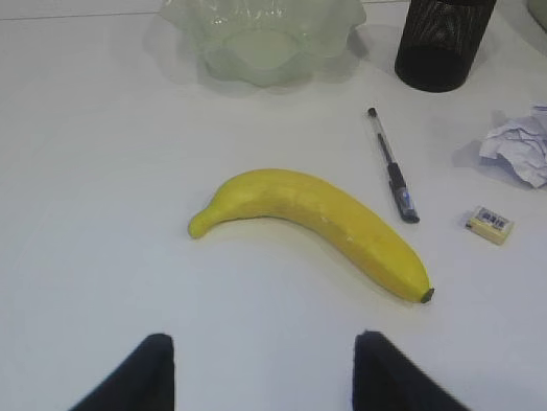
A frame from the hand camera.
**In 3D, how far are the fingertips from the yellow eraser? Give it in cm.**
Right now, the yellow eraser is 36.6 centimetres from the gripper tips.

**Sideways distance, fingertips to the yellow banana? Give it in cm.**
To be in line with the yellow banana, the fingertips should slide 5.0 centimetres to the right.

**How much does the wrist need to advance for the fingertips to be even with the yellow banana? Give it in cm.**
The forward offset of the yellow banana from the gripper's fingertips along the gripper's pointing direction is 28.5 centimetres.

